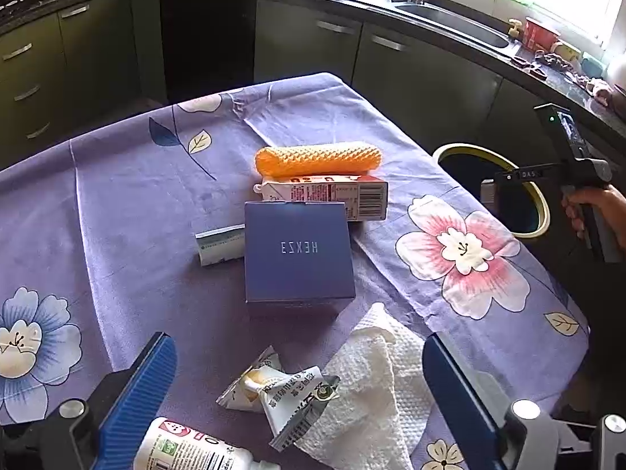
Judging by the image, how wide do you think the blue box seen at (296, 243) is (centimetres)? It measures about 8 centimetres.
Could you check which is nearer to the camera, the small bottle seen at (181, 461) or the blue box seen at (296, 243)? The small bottle, it seems.
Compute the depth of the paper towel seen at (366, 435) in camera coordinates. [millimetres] Around 214 millimetres.
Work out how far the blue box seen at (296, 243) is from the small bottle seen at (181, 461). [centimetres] Close to 16 centimetres.
